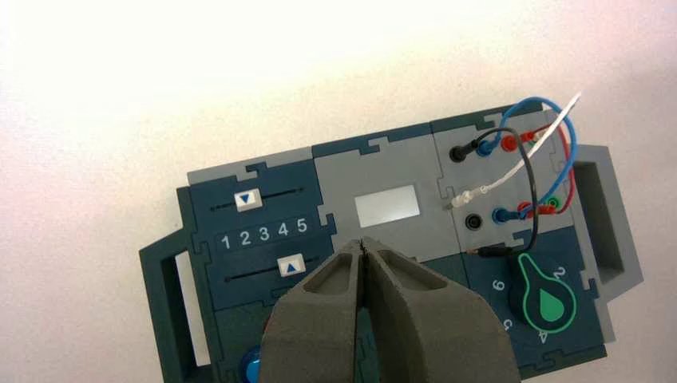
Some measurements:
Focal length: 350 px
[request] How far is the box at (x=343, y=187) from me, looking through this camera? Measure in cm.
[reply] roughly 28.2 centimeters
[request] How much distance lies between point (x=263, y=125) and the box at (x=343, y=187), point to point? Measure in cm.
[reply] roughly 14.2 centimeters
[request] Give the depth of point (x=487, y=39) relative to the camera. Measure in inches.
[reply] roughly 15.5 inches
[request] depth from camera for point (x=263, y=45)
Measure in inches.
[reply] roughly 15.0 inches
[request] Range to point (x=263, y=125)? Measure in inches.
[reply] roughly 14.7 inches
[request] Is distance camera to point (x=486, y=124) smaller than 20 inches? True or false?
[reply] true
